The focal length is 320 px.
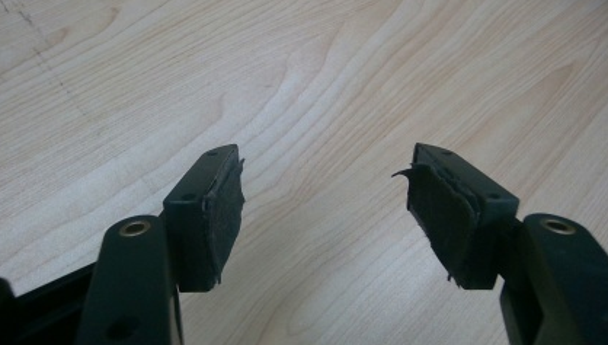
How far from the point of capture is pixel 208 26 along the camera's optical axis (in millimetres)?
215

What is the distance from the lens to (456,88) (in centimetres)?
22.8

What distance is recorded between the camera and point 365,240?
177 millimetres

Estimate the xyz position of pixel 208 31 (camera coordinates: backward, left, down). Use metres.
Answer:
(-0.213, 0.065, -0.096)

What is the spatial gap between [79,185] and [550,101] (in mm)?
320

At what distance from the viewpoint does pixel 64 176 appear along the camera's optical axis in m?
0.165

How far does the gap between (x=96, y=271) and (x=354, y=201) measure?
14.3 cm

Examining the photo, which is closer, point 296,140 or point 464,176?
point 464,176

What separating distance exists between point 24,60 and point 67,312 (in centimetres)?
19.4

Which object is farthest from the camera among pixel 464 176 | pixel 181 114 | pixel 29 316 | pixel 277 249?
pixel 181 114

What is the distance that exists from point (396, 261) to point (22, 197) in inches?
7.80

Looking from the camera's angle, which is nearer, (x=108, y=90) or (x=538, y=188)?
(x=108, y=90)

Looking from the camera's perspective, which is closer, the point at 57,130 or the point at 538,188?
the point at 57,130

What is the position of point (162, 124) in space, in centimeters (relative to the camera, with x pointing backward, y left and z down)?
(-18.4, 8.3, -2.8)

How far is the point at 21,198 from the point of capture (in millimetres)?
158

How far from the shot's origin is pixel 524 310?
65 mm

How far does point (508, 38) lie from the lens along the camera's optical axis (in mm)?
256

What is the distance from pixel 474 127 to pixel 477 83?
39 millimetres

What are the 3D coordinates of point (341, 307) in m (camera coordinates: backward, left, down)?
(-0.163, -0.019, 0.070)

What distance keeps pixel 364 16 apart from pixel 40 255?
251 millimetres

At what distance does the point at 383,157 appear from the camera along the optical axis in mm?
198

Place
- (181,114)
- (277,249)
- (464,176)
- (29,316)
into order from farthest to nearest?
(181,114), (277,249), (464,176), (29,316)

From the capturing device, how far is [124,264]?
0.203 ft
